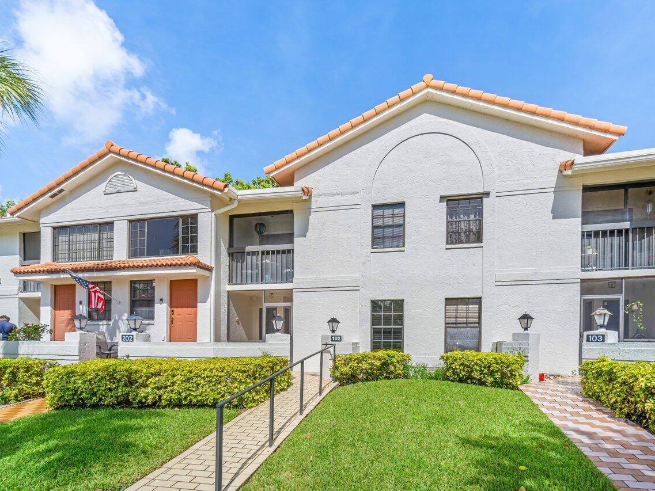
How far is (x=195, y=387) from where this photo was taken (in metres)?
7.72

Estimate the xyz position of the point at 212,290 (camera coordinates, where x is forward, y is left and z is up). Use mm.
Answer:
(12478, 3861, -1511)

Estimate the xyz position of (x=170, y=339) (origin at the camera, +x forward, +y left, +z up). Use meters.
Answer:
(12.66, 5.34, -3.20)

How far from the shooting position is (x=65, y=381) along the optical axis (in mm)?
7930

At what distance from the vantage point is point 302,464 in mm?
4831

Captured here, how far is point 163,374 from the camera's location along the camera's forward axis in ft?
25.8

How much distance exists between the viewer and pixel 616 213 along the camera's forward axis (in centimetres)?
1090

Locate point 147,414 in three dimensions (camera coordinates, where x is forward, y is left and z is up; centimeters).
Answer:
(713, 345, -324)

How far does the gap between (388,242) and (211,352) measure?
6.20 metres

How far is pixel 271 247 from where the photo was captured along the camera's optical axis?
1294cm

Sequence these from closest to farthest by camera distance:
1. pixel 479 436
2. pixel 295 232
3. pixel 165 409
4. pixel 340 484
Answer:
pixel 340 484, pixel 479 436, pixel 165 409, pixel 295 232

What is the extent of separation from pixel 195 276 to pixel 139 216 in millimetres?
3346

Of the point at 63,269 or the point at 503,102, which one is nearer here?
the point at 503,102

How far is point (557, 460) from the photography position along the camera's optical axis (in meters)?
4.62

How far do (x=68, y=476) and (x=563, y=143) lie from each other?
12.7 meters

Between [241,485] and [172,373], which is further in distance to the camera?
[172,373]

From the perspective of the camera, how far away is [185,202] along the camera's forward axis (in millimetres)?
12942

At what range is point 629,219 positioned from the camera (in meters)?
10.4

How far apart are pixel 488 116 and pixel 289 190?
21.4 feet

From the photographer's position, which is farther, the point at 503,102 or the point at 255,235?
the point at 255,235

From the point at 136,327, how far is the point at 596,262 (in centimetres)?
1410

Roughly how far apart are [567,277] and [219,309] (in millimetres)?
10806

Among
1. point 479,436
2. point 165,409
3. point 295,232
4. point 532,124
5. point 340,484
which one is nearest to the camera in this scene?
point 340,484
